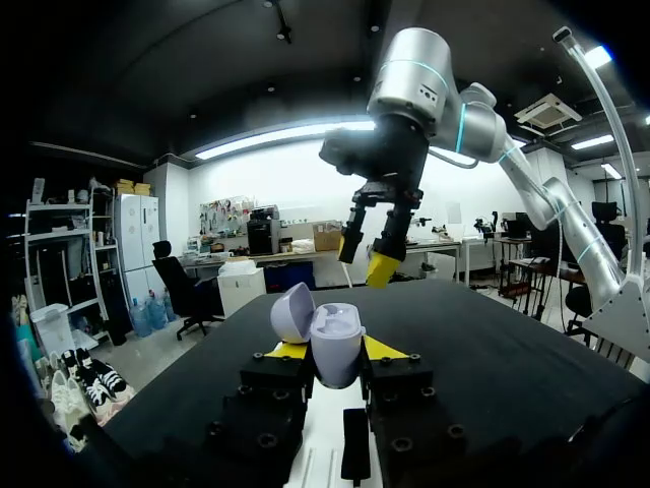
In this image, the depth of the case near [336, 345] is roughly 0.11m.
The point at [204, 406] appears at a camera distance of 0.18m.
From the viewpoint of this photo, the point at [232, 165] is 3.12m away.
The camera sees the point at [165, 315] at a depth of 2.08m.
The point at [250, 243] has a depth from the camera of 2.69m.
The camera is separated from the point at [338, 245] by 2.58m.
The point at [294, 109] lies at roughly 2.64m from the camera.
